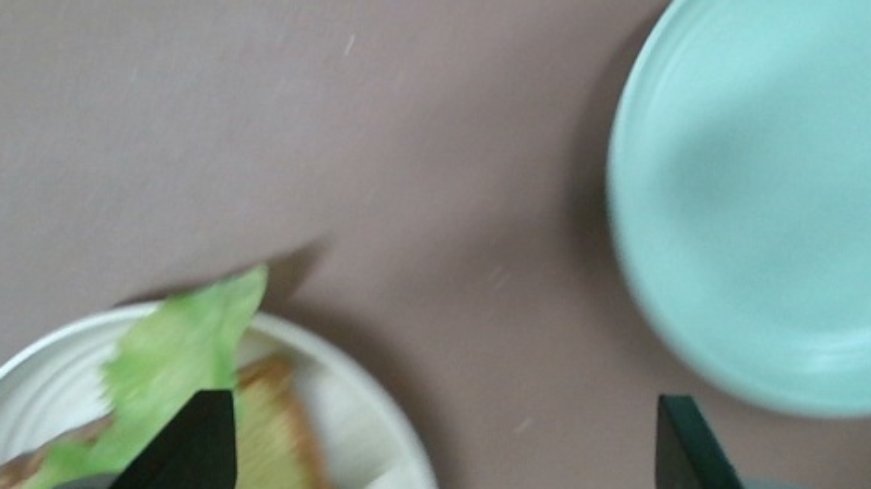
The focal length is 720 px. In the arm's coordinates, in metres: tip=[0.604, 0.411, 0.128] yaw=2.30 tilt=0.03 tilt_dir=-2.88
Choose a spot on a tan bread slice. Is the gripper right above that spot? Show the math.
Tan bread slice: at (280, 456)
Where the gripper would land: (468, 264)
Offset right in the image ≈ -0.075 m
Offset up in the image ≈ -0.070 m
Image right, in the arm's axes = (cos(yaw), sin(yaw)) = (cos(2.30), sin(2.30)) = (-0.666, 0.746)
Image up, in the arm's axes = (-sin(yaw), cos(yaw)) = (-0.746, -0.666)
Move = offset right × image right + offset up × image up = -0.075 × (-0.666, 0.746) + (-0.070) × (-0.746, -0.666) = (0.102, -0.009) m
New position = tip + move = (0.604, 0.411) + (0.102, -0.009) = (0.706, 0.402) m
Length of the move = √(0.102² + (-0.009)²) = 0.102 m
Lined up (within 0.02 m)? 0.102 ≥ 0.02, so no
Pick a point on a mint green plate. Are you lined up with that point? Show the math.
Mint green plate: at (849, 163)
Where the gripper would land: (468, 264)
Offset right in the image ≈ 0.158 m
Offset up in the image ≈ 0.039 m
Image right, in the arm's axes = (cos(yaw), sin(yaw)) = (cos(2.30), sin(2.30)) = (-0.666, 0.746)
Image up, in the arm's axes = (-sin(yaw), cos(yaw)) = (-0.746, -0.666)
Move = offset right × image right + offset up × image up = 0.158 × (-0.666, 0.746) + 0.039 × (-0.746, -0.666) = (-0.134, 0.092) m
New position = tip + move = (0.604, 0.411) + (-0.134, 0.092) = (0.470, 0.503) m
Length of the move = √((-0.134)² + 0.092²) = 0.163 m
Lined up (within 0.02 m)? 0.163 ≥ 0.02, so no
